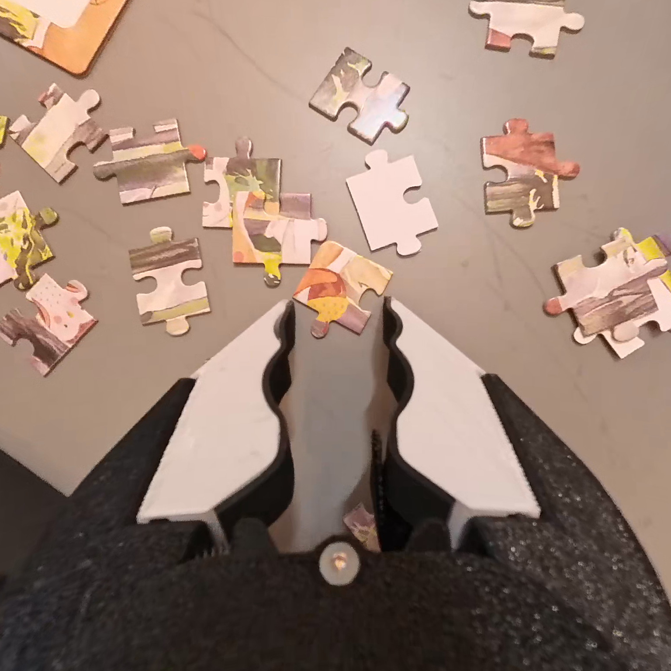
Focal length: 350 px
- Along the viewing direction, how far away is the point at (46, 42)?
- about 165 mm
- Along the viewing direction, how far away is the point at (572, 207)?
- about 154 mm
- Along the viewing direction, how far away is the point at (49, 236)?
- about 163 mm
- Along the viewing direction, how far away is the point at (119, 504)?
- about 64 mm
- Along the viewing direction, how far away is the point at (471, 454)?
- about 71 mm
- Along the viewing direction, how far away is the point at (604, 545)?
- about 55 mm
